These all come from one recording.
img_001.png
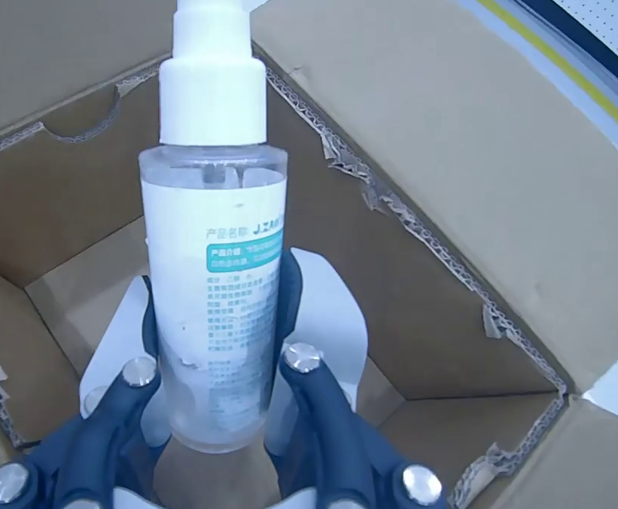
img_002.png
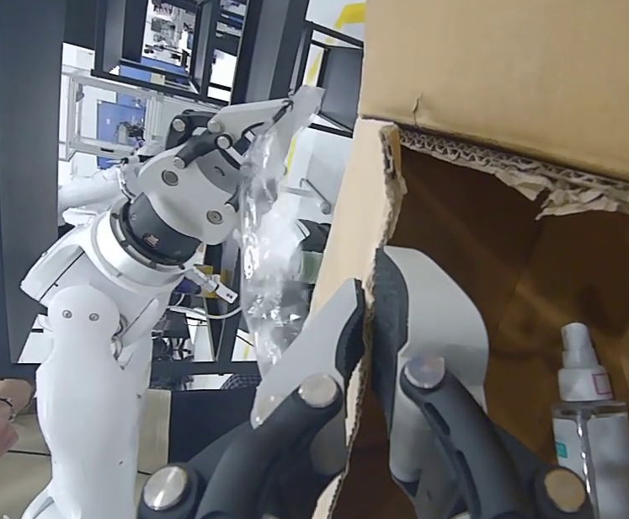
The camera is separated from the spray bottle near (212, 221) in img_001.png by nine centimetres.
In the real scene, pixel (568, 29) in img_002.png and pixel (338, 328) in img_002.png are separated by nine centimetres, point to point.
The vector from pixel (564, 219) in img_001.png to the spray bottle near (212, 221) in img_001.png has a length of twenty-three centimetres.
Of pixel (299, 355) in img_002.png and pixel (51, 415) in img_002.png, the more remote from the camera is pixel (51, 415) in img_002.png.
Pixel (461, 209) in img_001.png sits twenty-three centimetres from the camera.
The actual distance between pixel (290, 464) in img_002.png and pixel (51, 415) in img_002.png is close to thirty-seven centimetres.
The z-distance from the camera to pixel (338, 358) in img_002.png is nine centimetres.
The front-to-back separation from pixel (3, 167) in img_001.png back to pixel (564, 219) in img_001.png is five centimetres.
